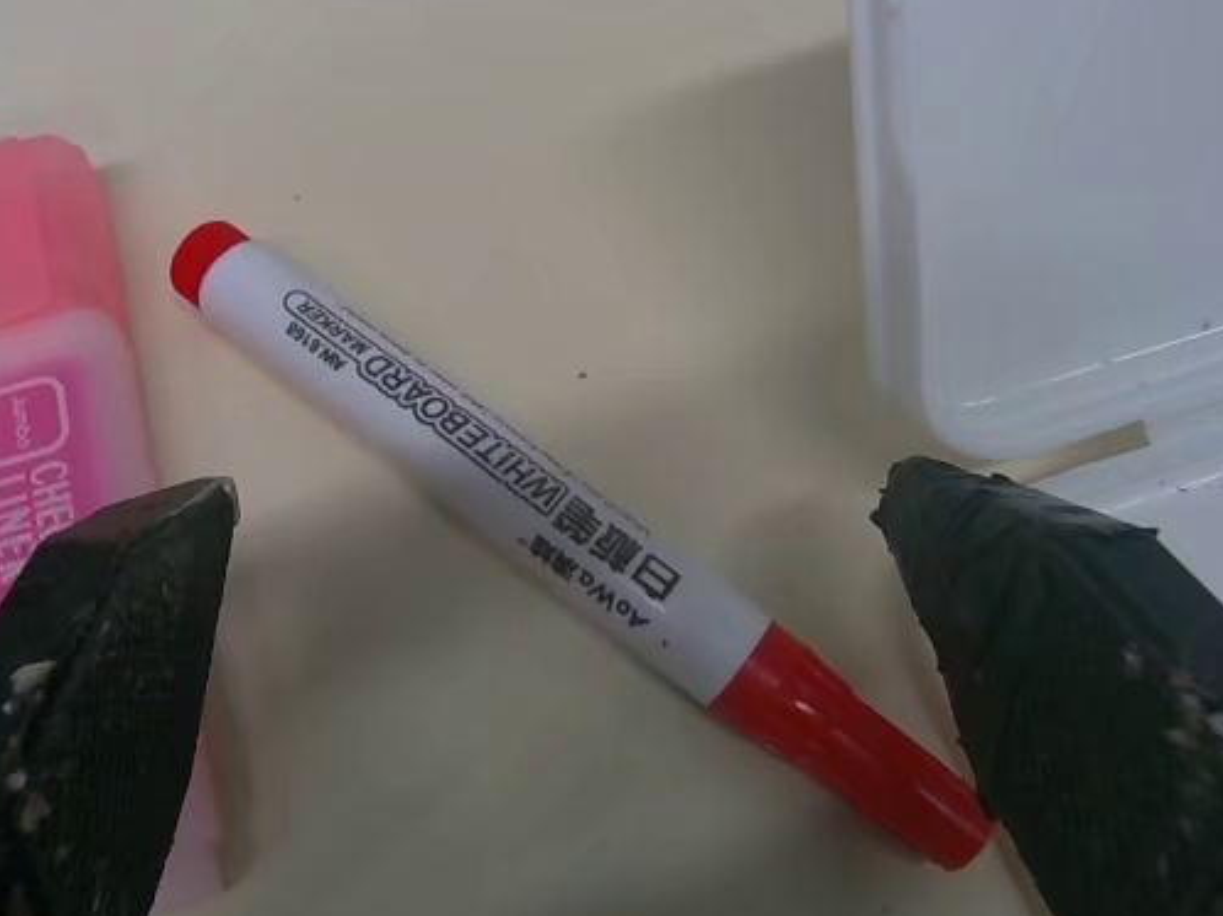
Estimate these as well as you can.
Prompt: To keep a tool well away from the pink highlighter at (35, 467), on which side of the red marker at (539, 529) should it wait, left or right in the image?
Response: Right.

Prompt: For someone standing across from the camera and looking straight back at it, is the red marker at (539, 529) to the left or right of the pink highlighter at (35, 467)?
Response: Left.

